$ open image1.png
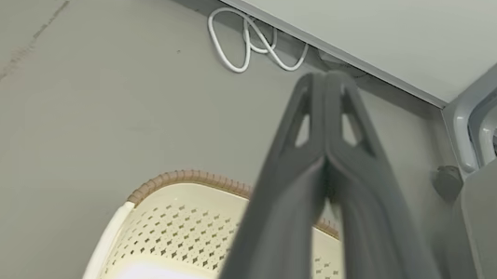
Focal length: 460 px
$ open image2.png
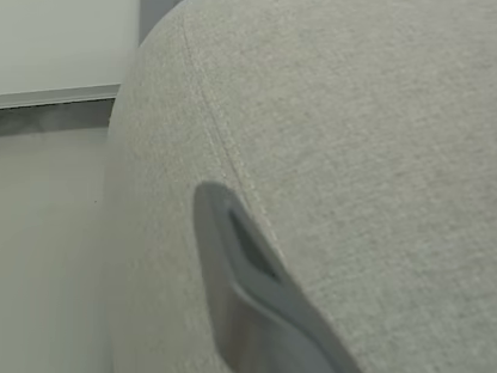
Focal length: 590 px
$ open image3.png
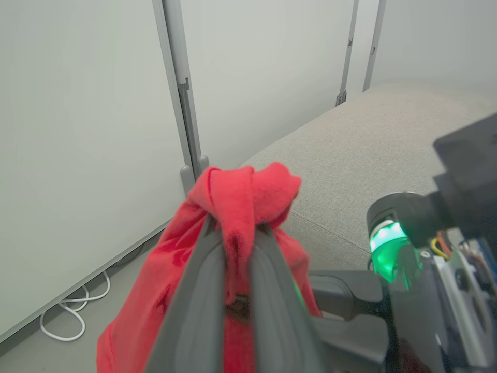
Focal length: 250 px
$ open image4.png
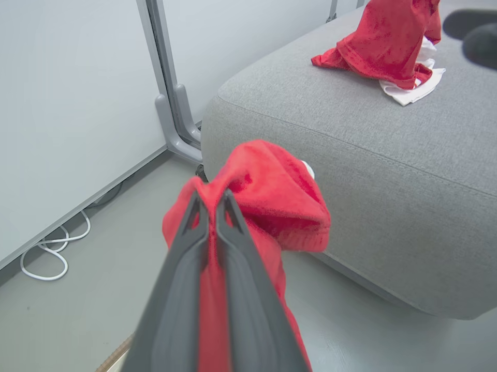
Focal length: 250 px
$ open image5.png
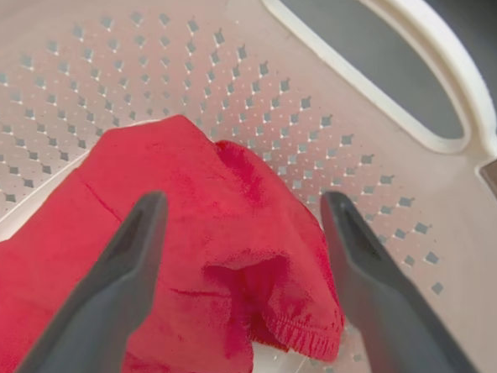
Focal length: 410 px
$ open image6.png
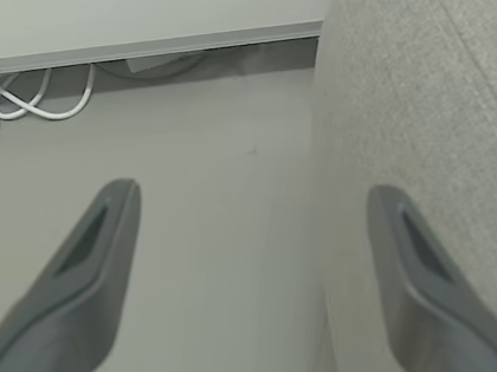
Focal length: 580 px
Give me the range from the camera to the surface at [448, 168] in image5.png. Around 150 millimeters.
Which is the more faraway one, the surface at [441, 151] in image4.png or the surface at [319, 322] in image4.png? It's the surface at [319, 322] in image4.png.
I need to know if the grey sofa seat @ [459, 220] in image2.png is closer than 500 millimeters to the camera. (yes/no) Yes
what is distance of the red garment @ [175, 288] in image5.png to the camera 171 millimeters.
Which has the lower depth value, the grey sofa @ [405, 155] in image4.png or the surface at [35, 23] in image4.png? I'd say the grey sofa @ [405, 155] in image4.png.
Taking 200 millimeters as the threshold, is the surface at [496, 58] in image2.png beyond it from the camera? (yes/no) Yes
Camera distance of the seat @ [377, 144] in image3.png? That's 590 millimeters.
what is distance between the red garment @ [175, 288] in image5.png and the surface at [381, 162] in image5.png That's roughly 102 millimeters.
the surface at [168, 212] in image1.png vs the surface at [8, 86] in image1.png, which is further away Looks like the surface at [8, 86] in image1.png.
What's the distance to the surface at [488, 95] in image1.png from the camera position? 884 millimeters or so.
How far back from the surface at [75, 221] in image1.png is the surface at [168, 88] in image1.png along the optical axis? My estimate is 155 millimeters.
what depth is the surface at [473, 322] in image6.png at 74 millimeters, roughly.
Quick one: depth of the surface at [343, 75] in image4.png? I'd estimate 441 millimeters.
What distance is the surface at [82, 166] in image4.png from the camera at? Roughly 591 millimeters.
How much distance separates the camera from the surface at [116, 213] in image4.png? Roughly 707 millimeters.
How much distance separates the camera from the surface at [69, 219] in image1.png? Looks like 565 millimeters.
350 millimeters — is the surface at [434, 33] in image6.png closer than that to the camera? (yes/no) Yes
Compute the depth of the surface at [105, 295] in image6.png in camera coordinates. I'd estimate 85 millimeters.
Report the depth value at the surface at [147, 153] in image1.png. Depth: 648 millimeters.
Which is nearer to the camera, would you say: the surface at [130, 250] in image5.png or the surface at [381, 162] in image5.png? The surface at [130, 250] in image5.png is nearer.
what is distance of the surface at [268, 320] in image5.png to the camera Roughly 191 millimeters.
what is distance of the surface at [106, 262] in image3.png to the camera 719 millimeters.
